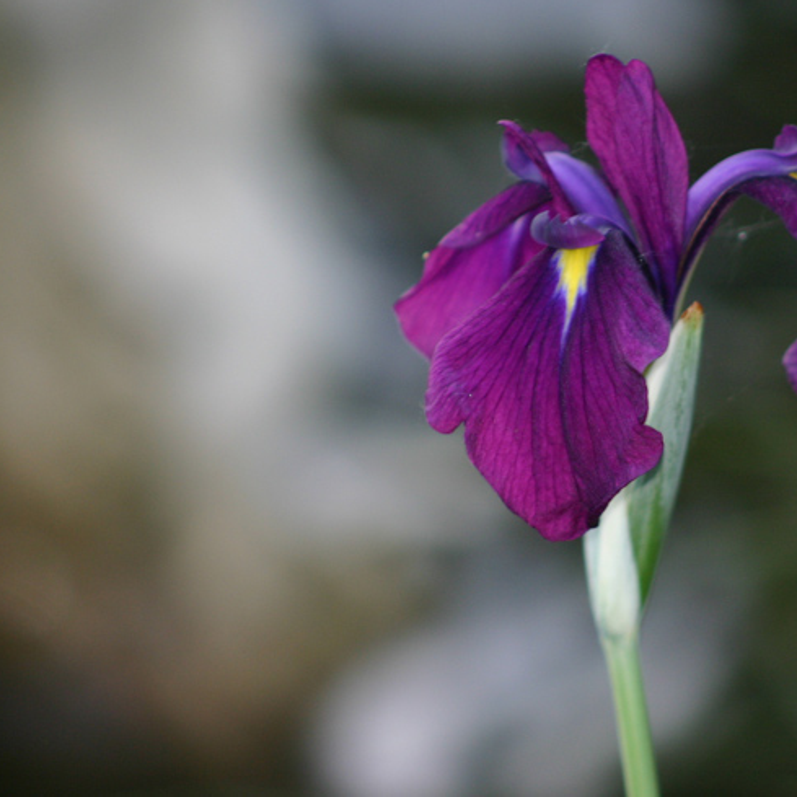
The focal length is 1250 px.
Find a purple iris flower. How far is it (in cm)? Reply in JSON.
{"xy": [616, 295], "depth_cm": 21.0}
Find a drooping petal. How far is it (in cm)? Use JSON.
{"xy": [556, 383], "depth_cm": 20.6}
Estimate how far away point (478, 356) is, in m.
0.208
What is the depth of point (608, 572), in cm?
22.7
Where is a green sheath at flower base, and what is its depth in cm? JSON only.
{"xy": [677, 437], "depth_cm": 22.8}
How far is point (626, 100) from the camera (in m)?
0.224
